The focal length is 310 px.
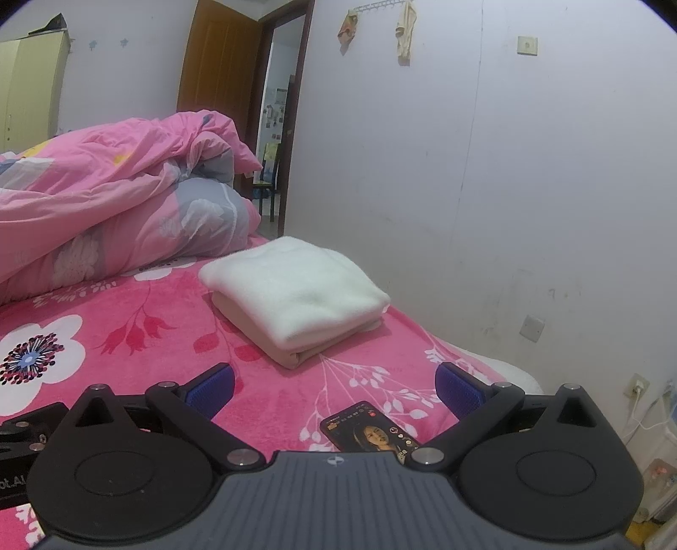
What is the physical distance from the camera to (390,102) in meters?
1.272

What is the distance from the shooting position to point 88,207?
0.433 m

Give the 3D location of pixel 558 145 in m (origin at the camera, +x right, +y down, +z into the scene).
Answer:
(0.731, -0.480, 0.777)

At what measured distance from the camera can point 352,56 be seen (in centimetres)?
137.3

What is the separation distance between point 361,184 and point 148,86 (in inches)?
71.32

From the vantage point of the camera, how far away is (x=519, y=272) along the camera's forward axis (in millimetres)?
976

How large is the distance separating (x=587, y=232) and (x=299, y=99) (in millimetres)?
1783

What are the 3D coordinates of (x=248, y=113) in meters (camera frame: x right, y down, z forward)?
(-0.740, -1.457, 2.238)

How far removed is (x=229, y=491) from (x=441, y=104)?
138.3 cm

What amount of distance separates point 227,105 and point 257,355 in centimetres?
229.2

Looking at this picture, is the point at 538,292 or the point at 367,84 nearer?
the point at 538,292

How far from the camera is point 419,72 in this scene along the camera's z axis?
1.117m

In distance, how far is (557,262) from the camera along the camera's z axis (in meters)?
0.863

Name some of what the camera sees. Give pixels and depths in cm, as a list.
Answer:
- white wall (507,190): 96.0 cm
- phone (368,429): 31.3 cm

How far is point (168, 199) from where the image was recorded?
64.9 centimetres

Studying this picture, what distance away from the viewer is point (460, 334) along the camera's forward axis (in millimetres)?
1195

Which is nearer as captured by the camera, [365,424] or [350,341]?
[365,424]

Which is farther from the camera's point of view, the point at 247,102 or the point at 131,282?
the point at 247,102
